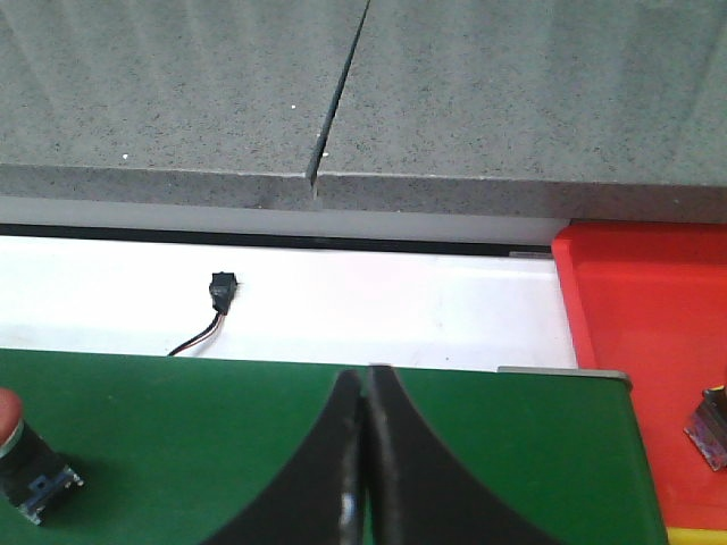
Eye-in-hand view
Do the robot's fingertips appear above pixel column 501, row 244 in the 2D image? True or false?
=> False.
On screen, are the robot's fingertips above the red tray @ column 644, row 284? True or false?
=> False.
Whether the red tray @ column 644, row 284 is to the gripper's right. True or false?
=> True.
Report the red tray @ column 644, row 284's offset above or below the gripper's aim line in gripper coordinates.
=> 118 mm down.
